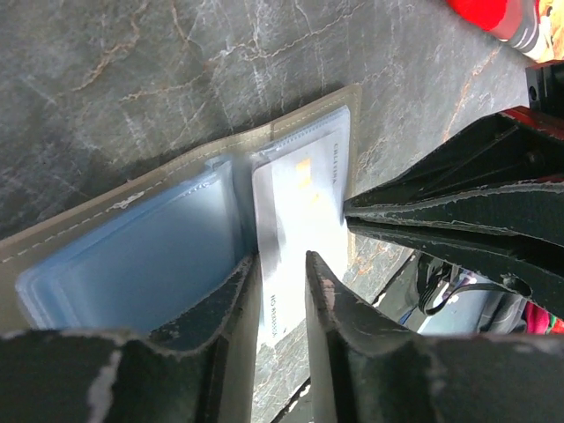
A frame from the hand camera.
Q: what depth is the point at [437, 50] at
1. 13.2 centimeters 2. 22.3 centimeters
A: 2
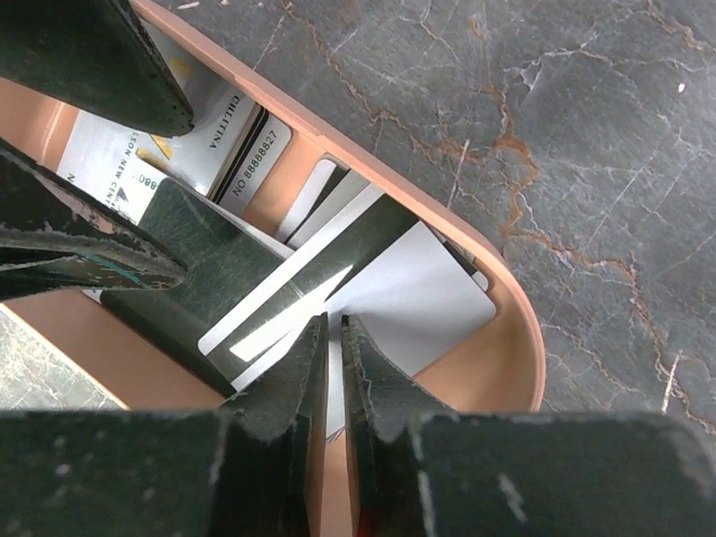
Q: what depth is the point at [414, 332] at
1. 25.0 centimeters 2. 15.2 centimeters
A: 2
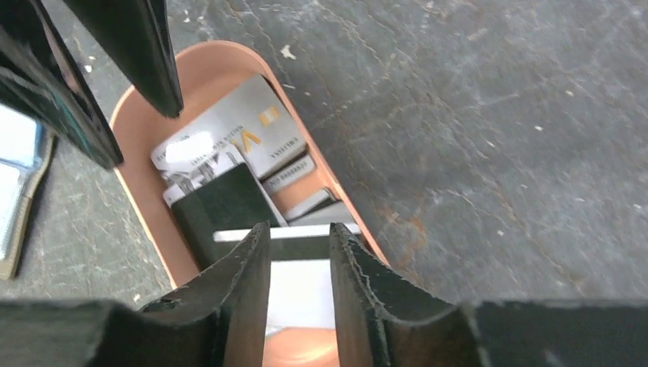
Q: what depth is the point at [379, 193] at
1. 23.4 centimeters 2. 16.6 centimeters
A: 1
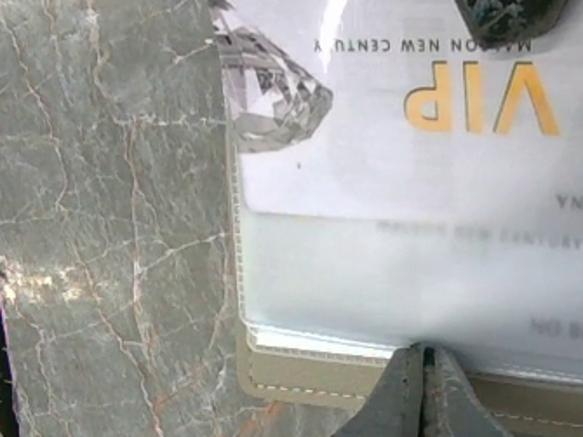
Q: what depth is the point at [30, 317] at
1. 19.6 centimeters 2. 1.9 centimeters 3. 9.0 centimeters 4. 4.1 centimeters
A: 1
